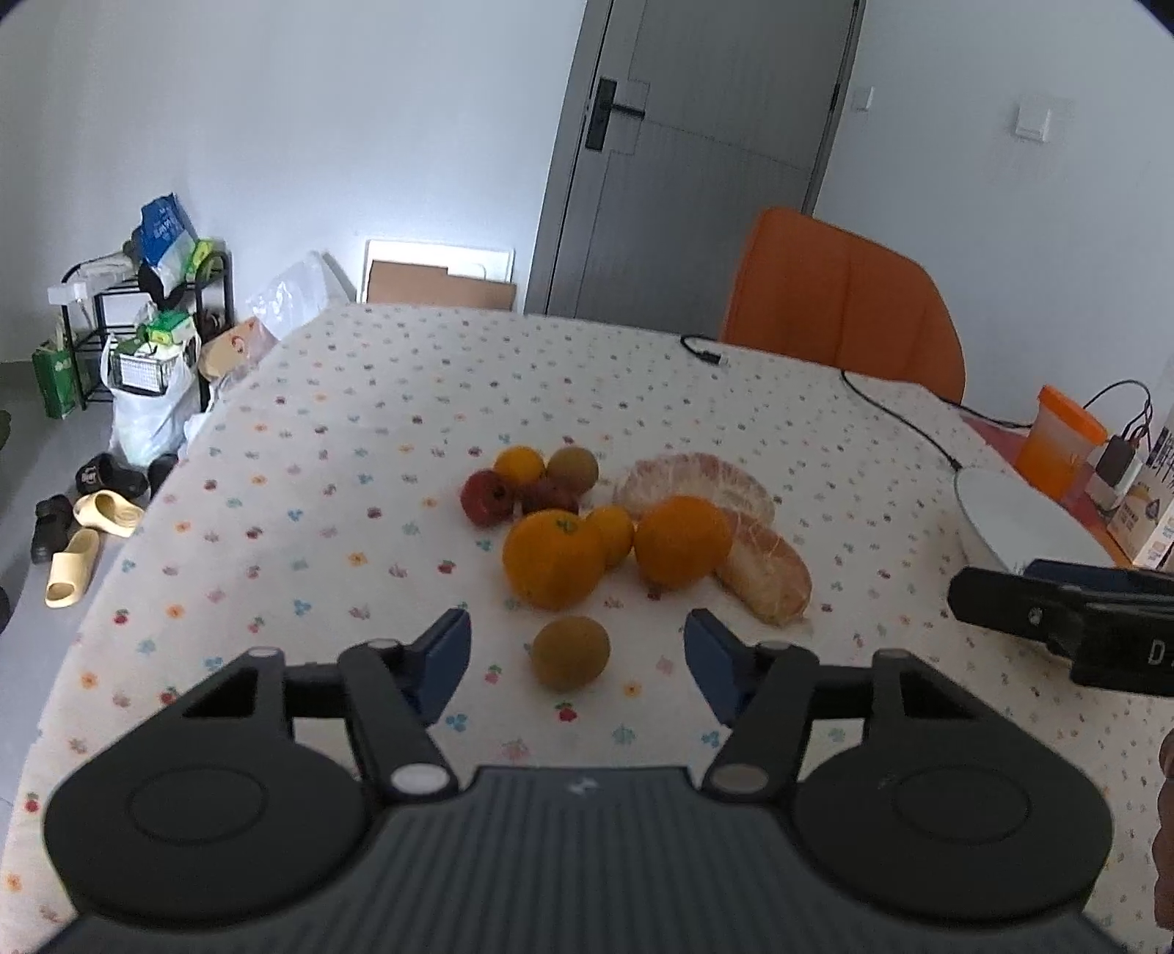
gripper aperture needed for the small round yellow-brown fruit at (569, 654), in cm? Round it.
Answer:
3 centimetres
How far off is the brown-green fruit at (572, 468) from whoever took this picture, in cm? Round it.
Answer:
Roughly 27 centimetres from the viewpoint.
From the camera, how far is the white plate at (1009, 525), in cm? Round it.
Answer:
Around 33 centimetres.
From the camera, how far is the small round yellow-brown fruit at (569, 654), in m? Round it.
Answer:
Estimated at 0.18 metres.
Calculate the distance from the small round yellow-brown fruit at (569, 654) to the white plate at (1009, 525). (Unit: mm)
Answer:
Around 374 millimetres.
